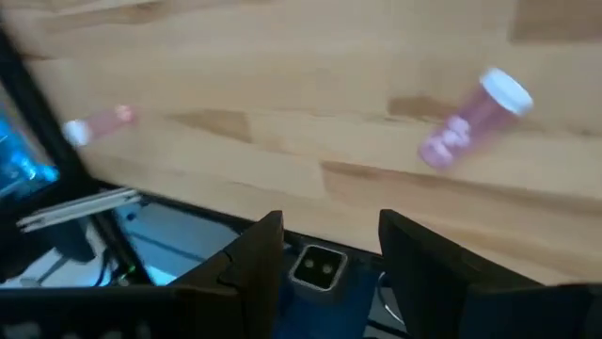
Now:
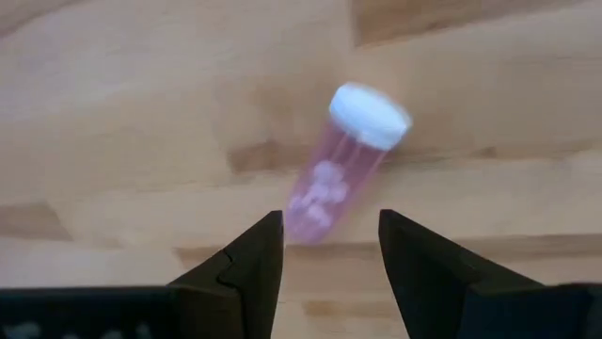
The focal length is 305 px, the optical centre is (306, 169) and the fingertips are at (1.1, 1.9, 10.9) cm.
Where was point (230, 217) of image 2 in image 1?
[373, 144]
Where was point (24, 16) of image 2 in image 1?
out of view
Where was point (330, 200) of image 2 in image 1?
[455, 145]
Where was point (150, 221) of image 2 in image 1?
[312, 138]
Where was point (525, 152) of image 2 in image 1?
out of view
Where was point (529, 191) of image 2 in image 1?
out of view
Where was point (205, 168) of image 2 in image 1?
[367, 106]
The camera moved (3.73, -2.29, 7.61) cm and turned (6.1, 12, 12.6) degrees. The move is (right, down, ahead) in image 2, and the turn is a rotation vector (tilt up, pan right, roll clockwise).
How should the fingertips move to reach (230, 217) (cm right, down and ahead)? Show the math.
Same point in image 1: (373, 144)
Lens distortion: small
With the camera's turn undone = (373, 144) rotated by (-6.1, -12, -12.6) degrees = (305, 170)
Shift in x = 305 - 230 = 75 px
Pixels from centre = 305 - 306 = -1 px
Depth = (focal length × move right - pixels from centre × move ahead) / shift = (305 × 3.73 - (-1) × 7.61) / 75 = (1137.65 - (-7.61)) / 75 = 1145.26 / 75 = 15.3 cm
Right of the camera = (x - centre x) × depth / focal length = (230 - 306) × 15.3 / 305 = -3.8 cm
Down from the camera = (y - centre y) × depth / focal length = (217 - 169) × 15.3 / 305 = 2.4 cm
From the fingertips = (right, down, depth) - fingertips = (-3.8, 2.4, 15.3) - (1.1, 1.9, 10.9) = (-4.9, 0.5, 4.4) cm
Is that point where the fingertips would close? no
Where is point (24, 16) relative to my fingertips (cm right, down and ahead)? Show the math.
Same point in image 1: out of view, so can't triangulate
Depth by eye ≈ 12.0 cm
Right of the camera = (x - centre x) × depth / focal length = (24 - 306) × 12.0 / 305 = -11.1 cm
Down from the camera = (y - centre y) × depth / focal length = (16 - 169) × 12.0 / 305 = -6.0 cm
From the fingertips = (right, down, depth) - fingertips = (-11.1, -6.0, 12.0) - (1.1, 1.9, 10.9) = (-12.2, -7.9, 1.1) cm
Is that point where the fingertips would close? no
